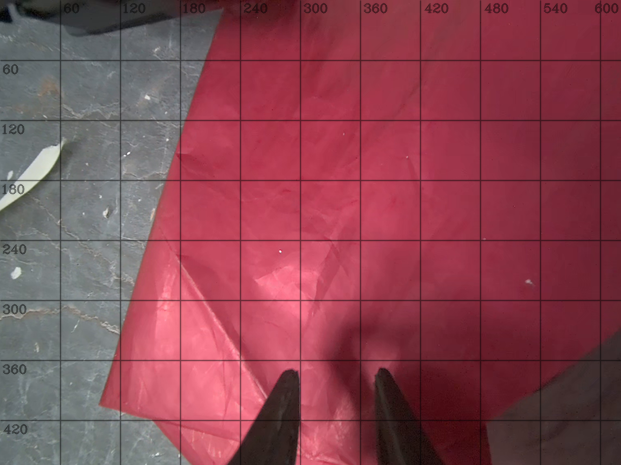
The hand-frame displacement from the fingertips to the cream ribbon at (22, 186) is 0.200m to the left, 0.034m up and 0.110m forward.
